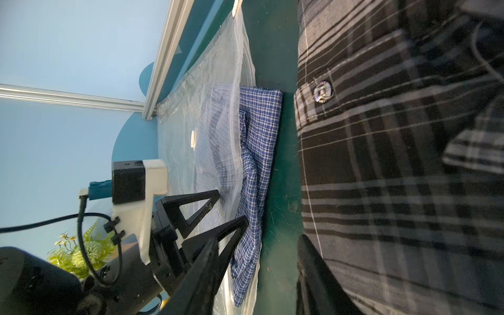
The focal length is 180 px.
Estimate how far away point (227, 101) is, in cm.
27.3
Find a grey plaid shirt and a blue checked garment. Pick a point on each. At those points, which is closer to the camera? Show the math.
Grey plaid shirt: at (401, 143), depth ≈ 8.8 cm
Blue checked garment: at (260, 101), depth ≈ 21.9 cm
Compare the depths: 8.8 < 21.9
Closer to the camera: grey plaid shirt
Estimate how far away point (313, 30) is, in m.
0.13
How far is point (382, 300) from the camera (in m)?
0.10
